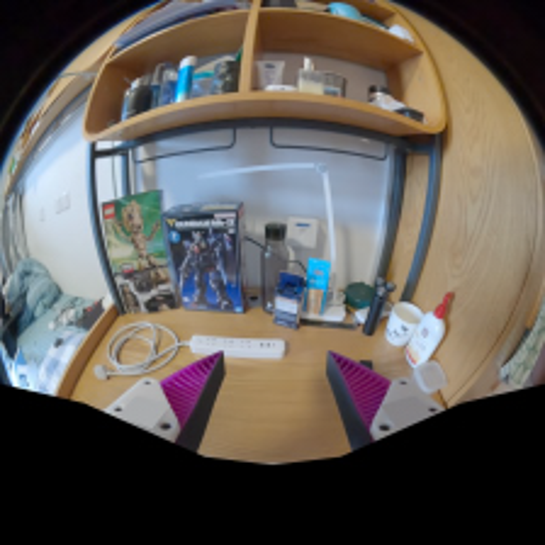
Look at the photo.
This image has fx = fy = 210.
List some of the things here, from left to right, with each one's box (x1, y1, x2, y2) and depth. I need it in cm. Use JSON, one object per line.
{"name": "white coiled cable", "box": [95, 321, 190, 380], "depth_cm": 37.8}
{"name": "Gundam model box", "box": [102, 190, 180, 314], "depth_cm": 50.8}
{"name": "Gundam model box", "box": [163, 202, 246, 314], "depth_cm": 49.4}
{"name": "white power strip", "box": [190, 336, 285, 360], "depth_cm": 46.1}
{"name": "white desk lamp", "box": [200, 163, 345, 321], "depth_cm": 58.8}
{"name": "clear water bottle", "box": [260, 224, 290, 314], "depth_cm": 53.3}
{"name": "small dark blue box", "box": [272, 272, 304, 328], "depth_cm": 51.1}
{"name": "white cup", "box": [384, 302, 423, 345], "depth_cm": 48.1}
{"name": "white glue bottle", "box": [404, 292, 453, 367], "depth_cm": 37.0}

